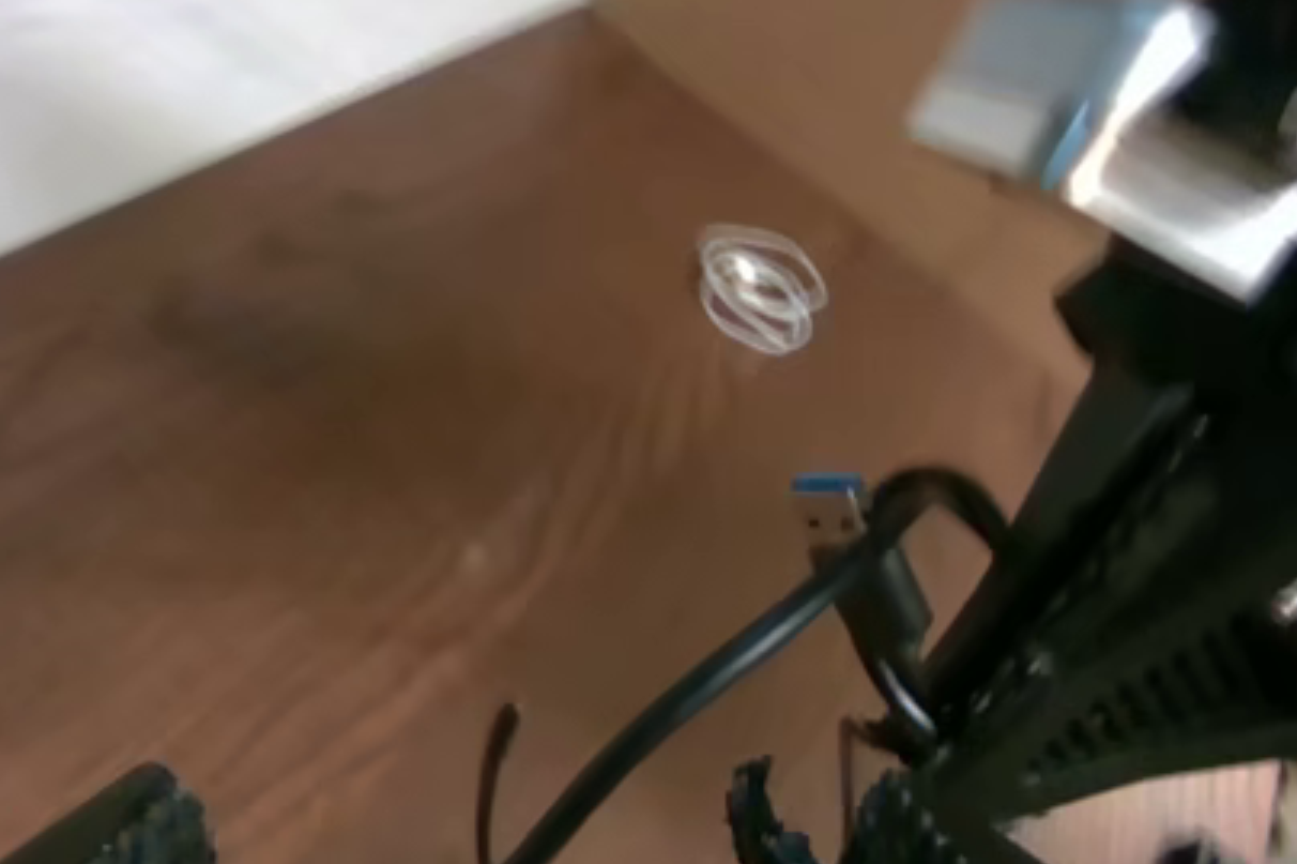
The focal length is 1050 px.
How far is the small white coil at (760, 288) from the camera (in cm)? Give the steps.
True size ≈ 9.8 cm
Endpoints: (702, 262), (813, 313)
Apparent size = √((813 − 702)² + (313 − 262)²) = 122 px
Distance from the camera = focal length × true size / apparent size = 1050 × 9.8 / 122 = 84.3 cm
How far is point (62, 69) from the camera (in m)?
0.53
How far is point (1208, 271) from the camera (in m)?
0.14
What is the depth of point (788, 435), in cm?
72.8
